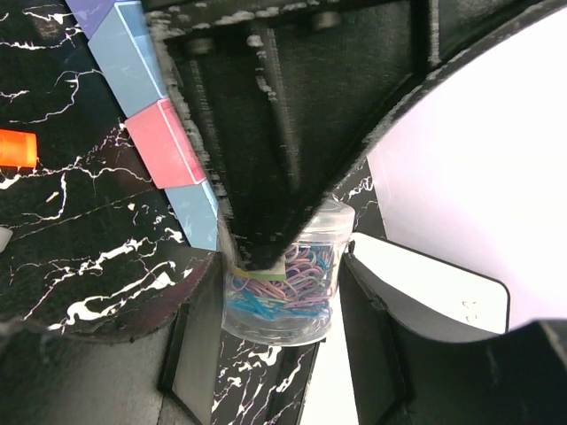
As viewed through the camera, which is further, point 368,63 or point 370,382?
point 368,63

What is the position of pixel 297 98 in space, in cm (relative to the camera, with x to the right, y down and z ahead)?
(0.2, -2.7, 8.0)

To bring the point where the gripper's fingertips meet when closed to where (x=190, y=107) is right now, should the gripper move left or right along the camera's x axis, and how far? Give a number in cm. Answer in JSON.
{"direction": "left", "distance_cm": 2.0}

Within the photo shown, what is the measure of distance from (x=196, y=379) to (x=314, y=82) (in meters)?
0.06

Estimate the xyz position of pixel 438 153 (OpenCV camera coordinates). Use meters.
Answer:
(0.248, -0.103, 0.567)

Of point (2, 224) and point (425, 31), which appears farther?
point (2, 224)

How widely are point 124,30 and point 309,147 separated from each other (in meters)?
0.25

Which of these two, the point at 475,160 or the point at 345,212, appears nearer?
the point at 345,212

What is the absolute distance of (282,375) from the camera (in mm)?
465

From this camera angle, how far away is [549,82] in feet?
1.44

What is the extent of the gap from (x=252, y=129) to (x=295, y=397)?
0.48 meters

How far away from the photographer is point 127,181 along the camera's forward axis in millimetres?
327

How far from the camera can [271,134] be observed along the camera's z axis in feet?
0.28

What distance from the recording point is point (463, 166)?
1.801 feet

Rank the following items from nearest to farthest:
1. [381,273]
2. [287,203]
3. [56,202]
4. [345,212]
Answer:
[287,203] < [345,212] < [56,202] < [381,273]

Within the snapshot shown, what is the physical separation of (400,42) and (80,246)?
306 mm

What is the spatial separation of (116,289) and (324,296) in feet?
0.92

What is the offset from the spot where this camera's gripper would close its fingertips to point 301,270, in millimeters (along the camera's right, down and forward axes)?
(7, 0, -24)

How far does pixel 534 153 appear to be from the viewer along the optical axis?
0.48 metres

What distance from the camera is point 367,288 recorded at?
10.4cm

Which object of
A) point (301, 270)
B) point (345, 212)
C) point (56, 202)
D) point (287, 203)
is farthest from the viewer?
point (56, 202)

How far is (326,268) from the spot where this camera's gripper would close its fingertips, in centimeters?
2.6

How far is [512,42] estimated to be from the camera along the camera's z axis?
44.6 cm

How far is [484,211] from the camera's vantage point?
557mm

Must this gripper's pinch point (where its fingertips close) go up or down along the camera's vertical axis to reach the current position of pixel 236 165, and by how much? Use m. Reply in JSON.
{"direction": "up", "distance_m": 0.033}

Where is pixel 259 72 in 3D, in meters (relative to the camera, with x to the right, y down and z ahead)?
(-0.006, -0.031, 0.075)
